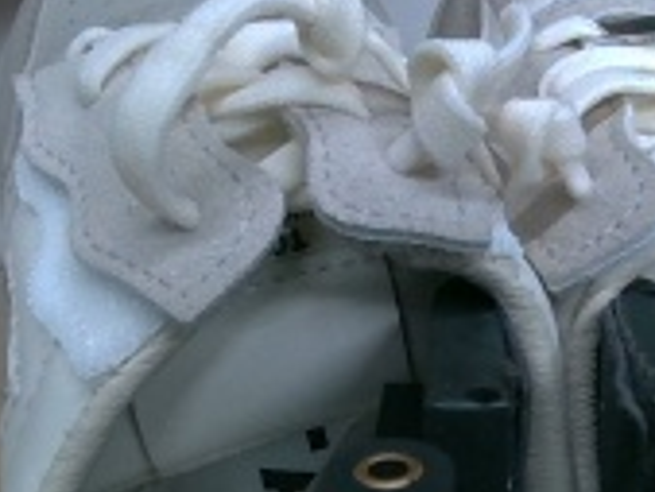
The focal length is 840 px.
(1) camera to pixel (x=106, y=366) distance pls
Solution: Relative to the camera, pixel (x=106, y=366) sits at a depth of 85 mm.
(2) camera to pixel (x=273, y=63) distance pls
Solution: Relative to the camera, pixel (x=273, y=63) sits at a depth of 96 mm.
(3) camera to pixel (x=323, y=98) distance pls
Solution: Relative to the camera, pixel (x=323, y=98) sits at a depth of 95 mm.
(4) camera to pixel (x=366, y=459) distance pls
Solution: Relative to the camera, pixel (x=366, y=459) sits at a depth of 71 mm.
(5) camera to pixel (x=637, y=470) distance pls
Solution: Relative to the camera, pixel (x=637, y=470) sits at a depth of 73 mm.
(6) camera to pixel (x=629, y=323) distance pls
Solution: Relative to the camera, pixel (x=629, y=323) sits at a depth of 84 mm.
